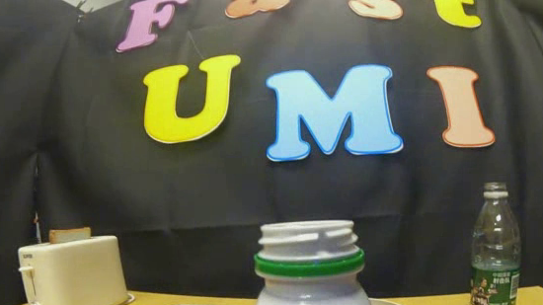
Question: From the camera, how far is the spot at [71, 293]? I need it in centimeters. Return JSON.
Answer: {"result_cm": 42.9}

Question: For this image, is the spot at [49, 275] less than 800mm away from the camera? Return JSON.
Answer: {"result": true}

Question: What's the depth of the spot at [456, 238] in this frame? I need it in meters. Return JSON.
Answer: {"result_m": 0.643}

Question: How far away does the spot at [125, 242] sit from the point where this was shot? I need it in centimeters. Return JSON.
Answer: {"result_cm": 79.6}

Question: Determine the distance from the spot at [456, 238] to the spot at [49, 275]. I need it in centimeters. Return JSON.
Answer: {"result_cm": 84.8}

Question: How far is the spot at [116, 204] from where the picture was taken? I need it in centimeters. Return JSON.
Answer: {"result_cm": 83.3}

